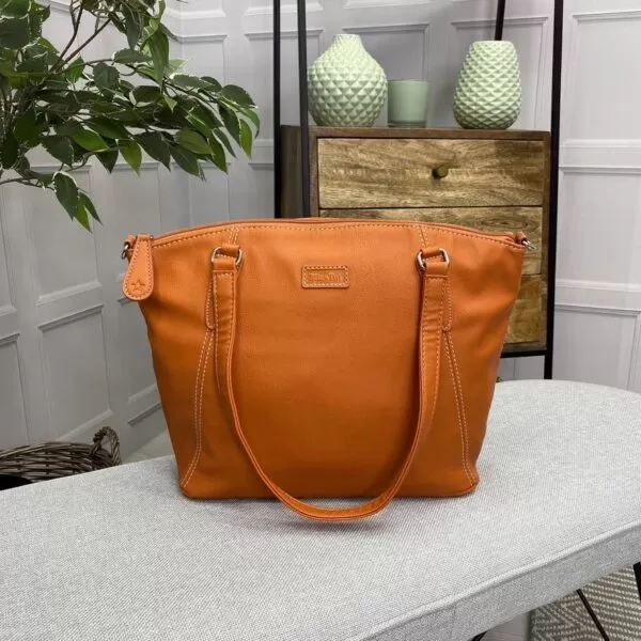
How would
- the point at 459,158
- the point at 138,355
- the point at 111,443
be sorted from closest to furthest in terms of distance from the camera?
the point at 111,443, the point at 459,158, the point at 138,355

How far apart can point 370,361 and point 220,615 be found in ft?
0.90

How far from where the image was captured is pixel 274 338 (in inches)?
26.2

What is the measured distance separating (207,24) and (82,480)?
138 centimetres

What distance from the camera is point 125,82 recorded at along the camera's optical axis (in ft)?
2.47

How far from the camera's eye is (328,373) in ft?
2.17

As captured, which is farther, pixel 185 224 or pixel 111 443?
pixel 185 224

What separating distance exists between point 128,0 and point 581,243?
4.43 ft

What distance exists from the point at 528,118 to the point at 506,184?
0.37 meters

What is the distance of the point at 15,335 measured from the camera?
1251 millimetres

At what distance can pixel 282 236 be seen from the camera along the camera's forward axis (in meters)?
0.68

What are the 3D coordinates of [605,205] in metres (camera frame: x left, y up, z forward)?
(-0.71, 0.28, 1.61)

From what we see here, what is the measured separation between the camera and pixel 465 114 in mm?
1396

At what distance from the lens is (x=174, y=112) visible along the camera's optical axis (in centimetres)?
77

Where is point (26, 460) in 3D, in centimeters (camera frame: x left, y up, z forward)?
(46, -22, 102)

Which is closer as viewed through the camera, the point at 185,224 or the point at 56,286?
the point at 56,286

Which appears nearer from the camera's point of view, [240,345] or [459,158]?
[240,345]

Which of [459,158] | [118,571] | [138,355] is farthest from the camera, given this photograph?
[138,355]

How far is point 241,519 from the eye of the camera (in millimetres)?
685

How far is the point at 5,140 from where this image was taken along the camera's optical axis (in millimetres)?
668

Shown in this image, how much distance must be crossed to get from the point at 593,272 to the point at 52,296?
1.30 m

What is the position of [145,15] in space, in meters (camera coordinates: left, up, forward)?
(0.17, 0.30, 0.63)

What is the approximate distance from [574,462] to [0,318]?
1008 millimetres
